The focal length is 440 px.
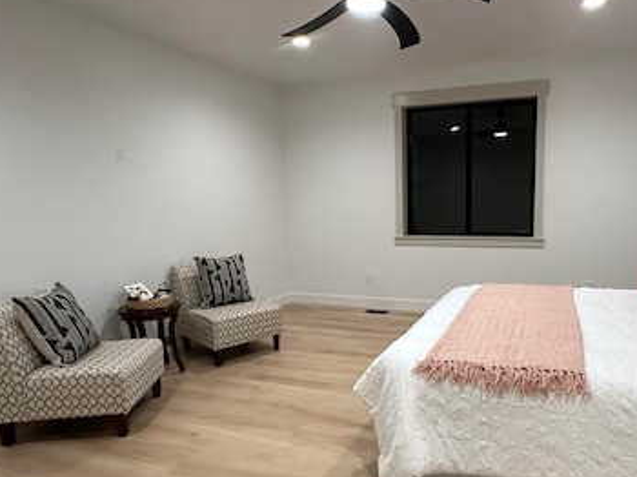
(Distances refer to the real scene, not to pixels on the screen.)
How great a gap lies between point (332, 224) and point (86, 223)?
2597mm

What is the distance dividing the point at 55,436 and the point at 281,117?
400cm

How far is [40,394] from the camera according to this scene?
2.58m

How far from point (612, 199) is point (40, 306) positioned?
460 cm

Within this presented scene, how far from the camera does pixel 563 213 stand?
13.3 ft

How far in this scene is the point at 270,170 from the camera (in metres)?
5.40

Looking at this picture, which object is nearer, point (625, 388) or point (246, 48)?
point (625, 388)

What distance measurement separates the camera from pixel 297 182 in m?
5.54

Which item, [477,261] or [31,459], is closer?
[31,459]

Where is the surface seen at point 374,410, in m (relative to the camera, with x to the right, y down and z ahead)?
(0.26, 0.76, 1.86)

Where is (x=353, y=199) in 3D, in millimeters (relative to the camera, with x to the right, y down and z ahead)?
(482, -445, 5189)

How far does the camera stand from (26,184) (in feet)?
10.5

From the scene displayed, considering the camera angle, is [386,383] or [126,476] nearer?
[386,383]

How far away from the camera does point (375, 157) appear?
16.4 feet

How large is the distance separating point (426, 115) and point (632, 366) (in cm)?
393

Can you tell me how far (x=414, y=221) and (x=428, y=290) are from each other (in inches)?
32.8

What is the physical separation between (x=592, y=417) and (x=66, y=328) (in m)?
2.80

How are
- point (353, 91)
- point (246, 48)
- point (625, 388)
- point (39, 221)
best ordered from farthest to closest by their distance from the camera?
point (353, 91), point (246, 48), point (39, 221), point (625, 388)

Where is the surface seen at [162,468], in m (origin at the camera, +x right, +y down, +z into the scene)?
(-0.73, 1.14, 2.23)

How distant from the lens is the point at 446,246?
4679 millimetres

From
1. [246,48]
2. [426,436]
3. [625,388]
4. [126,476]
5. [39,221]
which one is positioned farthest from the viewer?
[246,48]

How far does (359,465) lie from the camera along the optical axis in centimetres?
205

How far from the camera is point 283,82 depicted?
5.36m
